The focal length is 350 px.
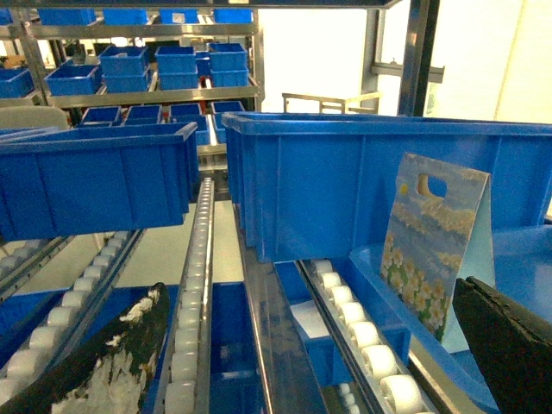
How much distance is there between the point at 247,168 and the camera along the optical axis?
16.22 inches

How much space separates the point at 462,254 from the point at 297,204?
0.645 ft

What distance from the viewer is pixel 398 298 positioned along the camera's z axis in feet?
1.08

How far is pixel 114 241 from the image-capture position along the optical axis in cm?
59.4

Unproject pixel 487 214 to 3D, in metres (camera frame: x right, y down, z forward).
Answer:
(0.153, 0.000, 0.258)

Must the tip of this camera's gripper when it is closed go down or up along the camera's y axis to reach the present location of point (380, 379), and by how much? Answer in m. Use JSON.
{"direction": "down", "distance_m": 0.113}

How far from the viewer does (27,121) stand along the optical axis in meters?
1.46

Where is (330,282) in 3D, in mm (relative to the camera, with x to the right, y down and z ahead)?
(58, 85, 431)

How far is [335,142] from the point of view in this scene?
0.40 metres

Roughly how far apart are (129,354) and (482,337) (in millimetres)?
87

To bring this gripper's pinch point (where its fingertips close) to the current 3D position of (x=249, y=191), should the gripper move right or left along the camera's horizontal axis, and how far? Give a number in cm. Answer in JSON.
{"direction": "left", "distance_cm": 4.9}

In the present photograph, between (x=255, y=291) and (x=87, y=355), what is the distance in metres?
0.31

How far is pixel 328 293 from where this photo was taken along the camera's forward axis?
419 millimetres

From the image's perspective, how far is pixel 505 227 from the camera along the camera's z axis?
1.677ft

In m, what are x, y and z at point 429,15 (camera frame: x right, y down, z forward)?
(0.344, -0.471, 0.814)

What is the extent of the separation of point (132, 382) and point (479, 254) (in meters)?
0.27

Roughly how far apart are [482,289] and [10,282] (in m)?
0.63

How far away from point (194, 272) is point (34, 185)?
0.33m

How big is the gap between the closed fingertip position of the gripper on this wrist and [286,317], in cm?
23.6

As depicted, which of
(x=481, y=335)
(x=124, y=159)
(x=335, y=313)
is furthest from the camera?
(x=124, y=159)

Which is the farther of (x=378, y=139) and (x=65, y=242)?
(x=65, y=242)

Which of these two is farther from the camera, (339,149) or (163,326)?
(339,149)

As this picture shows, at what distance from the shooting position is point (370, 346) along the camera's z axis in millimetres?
316

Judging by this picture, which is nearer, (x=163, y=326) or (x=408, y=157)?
(x=163, y=326)

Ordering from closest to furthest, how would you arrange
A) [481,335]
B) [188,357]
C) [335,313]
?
[481,335] → [188,357] → [335,313]

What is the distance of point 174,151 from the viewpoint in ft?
2.01

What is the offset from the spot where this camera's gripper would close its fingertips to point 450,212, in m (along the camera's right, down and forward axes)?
(0.126, -0.024, 0.180)
